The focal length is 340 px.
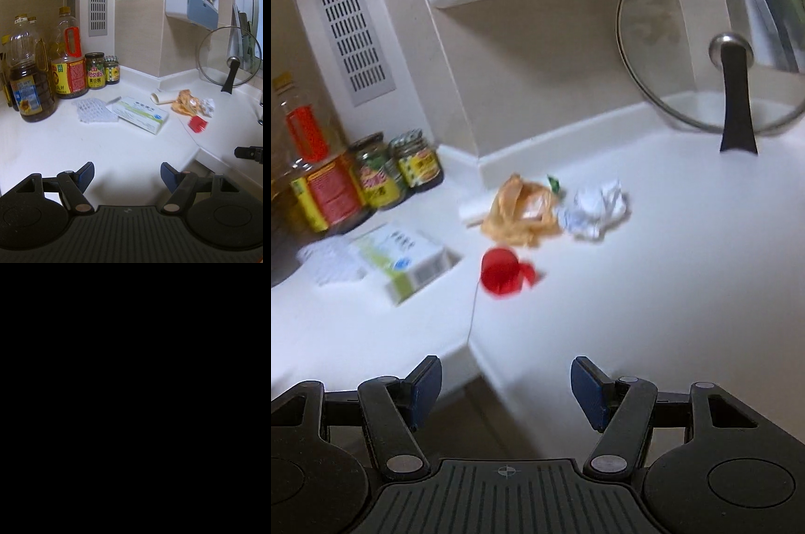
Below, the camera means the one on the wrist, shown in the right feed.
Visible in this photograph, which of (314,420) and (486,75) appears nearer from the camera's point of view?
(314,420)

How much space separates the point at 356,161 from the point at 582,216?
393 mm

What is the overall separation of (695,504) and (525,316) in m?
0.221

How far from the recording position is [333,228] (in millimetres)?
492

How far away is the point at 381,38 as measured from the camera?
0.464 meters

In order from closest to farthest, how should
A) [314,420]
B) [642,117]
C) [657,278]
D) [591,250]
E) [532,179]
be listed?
[314,420] < [657,278] < [591,250] < [532,179] < [642,117]

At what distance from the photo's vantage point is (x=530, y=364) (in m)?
0.222

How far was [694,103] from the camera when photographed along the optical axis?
1.837ft

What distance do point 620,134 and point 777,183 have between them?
0.254 m

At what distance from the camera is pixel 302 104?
40.1cm

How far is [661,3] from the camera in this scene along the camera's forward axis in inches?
18.14

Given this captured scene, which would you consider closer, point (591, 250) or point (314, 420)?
point (314, 420)

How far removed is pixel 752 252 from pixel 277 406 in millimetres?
322

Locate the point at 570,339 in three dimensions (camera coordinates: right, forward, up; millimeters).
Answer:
(23, 234, -49)

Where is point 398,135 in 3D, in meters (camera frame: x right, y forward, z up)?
(-0.247, 0.559, 0.239)

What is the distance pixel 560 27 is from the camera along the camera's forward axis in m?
0.398

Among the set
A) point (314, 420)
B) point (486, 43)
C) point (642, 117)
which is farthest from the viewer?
point (642, 117)

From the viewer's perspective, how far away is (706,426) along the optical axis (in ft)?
0.216

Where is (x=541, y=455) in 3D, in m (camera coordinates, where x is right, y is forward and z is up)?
(0.003, 0.168, -0.101)

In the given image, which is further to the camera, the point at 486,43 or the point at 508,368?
the point at 486,43

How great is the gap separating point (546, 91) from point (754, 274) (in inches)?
13.71

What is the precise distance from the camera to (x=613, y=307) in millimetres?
251

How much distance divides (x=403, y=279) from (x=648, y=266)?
216mm
